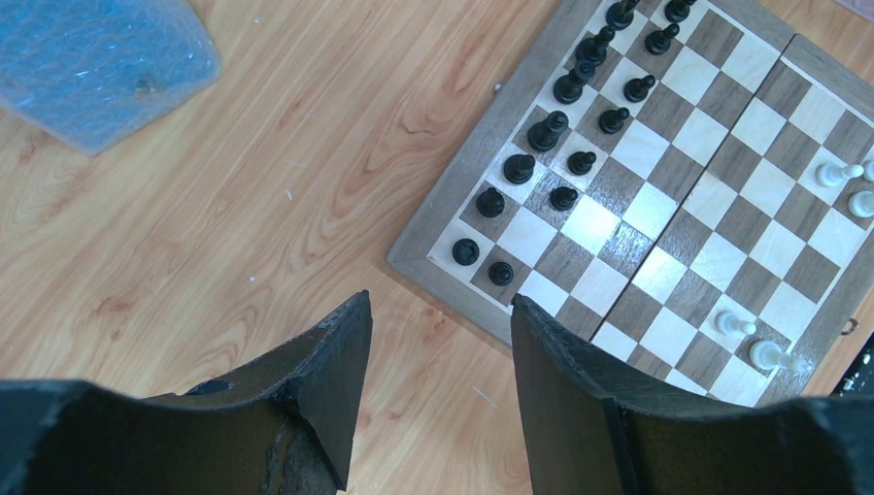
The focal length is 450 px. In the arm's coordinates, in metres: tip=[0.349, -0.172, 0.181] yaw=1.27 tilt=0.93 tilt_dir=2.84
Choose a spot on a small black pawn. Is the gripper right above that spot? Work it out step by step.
Small black pawn: pixel (660, 38)
Where the gripper would land: (441, 287)
Offset right in the image: about 0.142 m
Offset up in the image: about 0.164 m
Image right, in the arm's axes = (cos(yaw), sin(yaw)) = (cos(1.27), sin(1.27)) = (0.296, 0.955)
Image up, in the arm's axes = (-sin(yaw), cos(yaw)) = (-0.955, 0.296)
Move = offset right * image right + offset up * image up = 0.142 * (0.296, 0.955) + 0.164 * (-0.955, 0.296) = (-0.115, 0.184) m
Goal = tip + move = (0.349, -0.172) + (-0.115, 0.184) = (0.234, 0.012) m
Distance to move = sqrt((-0.115)^2 + 0.184^2) = 0.217 m
Lined up (within 0.02 m)? 0.217 >= 0.02, so no
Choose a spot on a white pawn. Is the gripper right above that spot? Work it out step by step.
White pawn: pixel (733, 325)
Where the gripper would land: (441, 287)
Offset right in the image: about 0.192 m
Offset up in the image: about -0.023 m
Image right, in the arm's axes = (cos(yaw), sin(yaw)) = (cos(1.27), sin(1.27)) = (0.296, 0.955)
Image up, in the arm's axes = (-sin(yaw), cos(yaw)) = (-0.955, 0.296)
Move = offset right * image right + offset up * image up = 0.192 * (0.296, 0.955) + (-0.023) * (-0.955, 0.296) = (0.079, 0.177) m
Goal = tip + move = (0.349, -0.172) + (0.079, 0.177) = (0.428, 0.005) m
Distance to move = sqrt(0.079^2 + 0.177^2) = 0.194 m
Lined up (within 0.02 m)? 0.194 >= 0.02, so no
